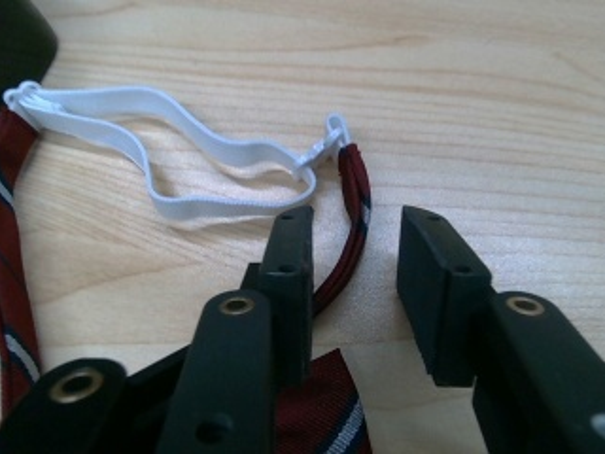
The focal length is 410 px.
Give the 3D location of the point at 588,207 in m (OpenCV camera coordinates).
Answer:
(0.084, -0.006, 0.116)

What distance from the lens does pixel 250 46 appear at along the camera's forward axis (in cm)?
15.1

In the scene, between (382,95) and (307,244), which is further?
(382,95)

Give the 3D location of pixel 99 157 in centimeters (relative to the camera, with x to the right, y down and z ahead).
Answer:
(-6.7, -2.3, 14.0)

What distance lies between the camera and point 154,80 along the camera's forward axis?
149 mm

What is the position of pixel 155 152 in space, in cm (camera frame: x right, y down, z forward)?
(-4.8, -2.5, 13.8)

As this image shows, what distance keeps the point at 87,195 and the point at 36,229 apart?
0.018 metres

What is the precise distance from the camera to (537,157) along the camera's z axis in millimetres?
123

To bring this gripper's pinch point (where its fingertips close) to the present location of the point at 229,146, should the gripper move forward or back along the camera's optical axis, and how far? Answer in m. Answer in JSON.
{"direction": "forward", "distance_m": 0.018}

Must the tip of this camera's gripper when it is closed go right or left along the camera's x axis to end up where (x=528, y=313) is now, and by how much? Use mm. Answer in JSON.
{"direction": "right", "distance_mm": 22}

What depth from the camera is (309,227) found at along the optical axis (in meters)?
0.091

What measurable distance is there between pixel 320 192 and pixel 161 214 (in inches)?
1.93

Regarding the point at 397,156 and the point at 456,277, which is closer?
the point at 456,277

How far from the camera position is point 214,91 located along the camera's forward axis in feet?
0.474

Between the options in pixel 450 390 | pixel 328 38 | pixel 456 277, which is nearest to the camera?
pixel 456 277

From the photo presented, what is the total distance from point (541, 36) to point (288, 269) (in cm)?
13.1

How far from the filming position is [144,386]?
0.064 m

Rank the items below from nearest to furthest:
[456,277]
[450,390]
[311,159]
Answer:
1. [456,277]
2. [450,390]
3. [311,159]

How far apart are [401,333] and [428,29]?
0.108m

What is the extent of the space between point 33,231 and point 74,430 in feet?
0.334

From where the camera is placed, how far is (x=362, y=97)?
138 millimetres

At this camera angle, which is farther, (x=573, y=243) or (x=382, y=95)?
(x=382, y=95)

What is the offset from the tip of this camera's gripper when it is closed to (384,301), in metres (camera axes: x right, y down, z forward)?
(0.008, 0.014, 0.001)

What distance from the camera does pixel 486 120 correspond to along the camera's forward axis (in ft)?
0.426

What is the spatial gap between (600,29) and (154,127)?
15.9cm

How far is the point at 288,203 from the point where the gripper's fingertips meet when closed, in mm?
26

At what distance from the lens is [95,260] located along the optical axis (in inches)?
4.96
